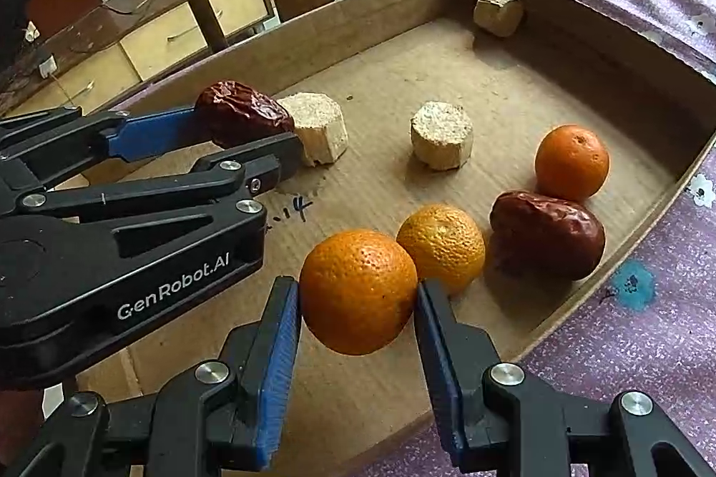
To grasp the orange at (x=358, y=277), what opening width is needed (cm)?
3.1 centimetres
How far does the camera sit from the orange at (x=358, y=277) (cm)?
11.0 centimetres
